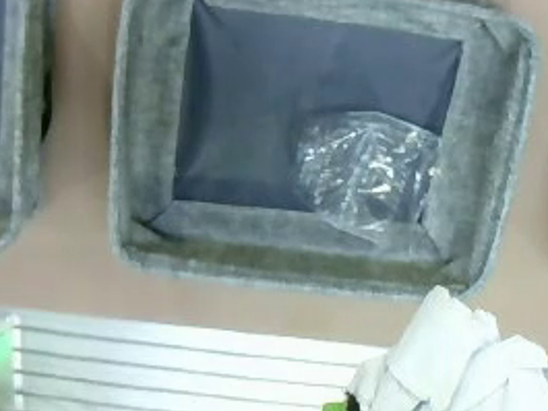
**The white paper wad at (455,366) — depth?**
roughly 0.145 m

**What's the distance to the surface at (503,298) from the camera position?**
roughly 0.645 m

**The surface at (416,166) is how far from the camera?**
roughly 0.588 m

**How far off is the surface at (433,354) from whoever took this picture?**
roughly 0.146 m

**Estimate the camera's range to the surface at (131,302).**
roughly 0.643 m

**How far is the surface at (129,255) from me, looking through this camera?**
roughly 0.542 m

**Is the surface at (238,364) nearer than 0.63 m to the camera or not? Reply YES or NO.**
NO

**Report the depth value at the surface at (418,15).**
roughly 0.548 m

